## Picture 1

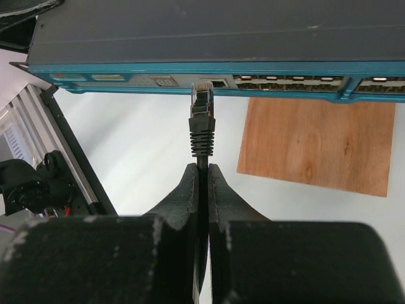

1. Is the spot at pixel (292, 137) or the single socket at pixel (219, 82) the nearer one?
single socket at pixel (219, 82)
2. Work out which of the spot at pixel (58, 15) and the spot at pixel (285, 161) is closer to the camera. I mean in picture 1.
spot at pixel (58, 15)
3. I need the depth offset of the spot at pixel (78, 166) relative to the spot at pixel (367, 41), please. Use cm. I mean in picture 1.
41.2
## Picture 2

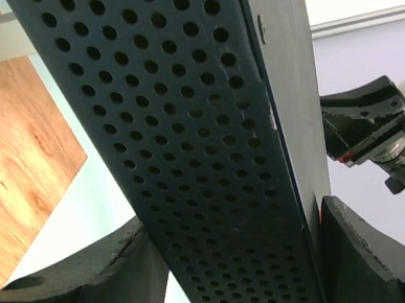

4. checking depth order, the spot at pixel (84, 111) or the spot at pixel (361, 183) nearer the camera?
spot at pixel (84, 111)
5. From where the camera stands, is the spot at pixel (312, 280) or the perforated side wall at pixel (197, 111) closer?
perforated side wall at pixel (197, 111)
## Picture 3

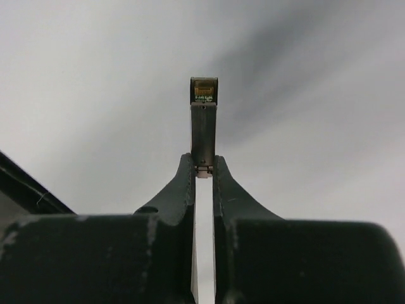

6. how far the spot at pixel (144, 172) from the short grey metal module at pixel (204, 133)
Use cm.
9.3
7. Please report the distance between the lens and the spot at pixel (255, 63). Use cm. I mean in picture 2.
7.4
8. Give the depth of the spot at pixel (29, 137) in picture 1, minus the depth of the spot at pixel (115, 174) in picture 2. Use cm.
46.8
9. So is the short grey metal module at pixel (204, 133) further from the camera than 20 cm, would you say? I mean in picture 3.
no
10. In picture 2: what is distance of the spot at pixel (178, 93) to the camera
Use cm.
8.1
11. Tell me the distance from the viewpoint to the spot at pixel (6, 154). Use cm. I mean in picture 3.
19.5
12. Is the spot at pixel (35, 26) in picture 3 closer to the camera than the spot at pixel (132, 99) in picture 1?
yes
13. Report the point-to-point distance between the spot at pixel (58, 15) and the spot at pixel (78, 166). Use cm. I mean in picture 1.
40.3
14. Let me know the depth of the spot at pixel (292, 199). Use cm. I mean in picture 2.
9.2
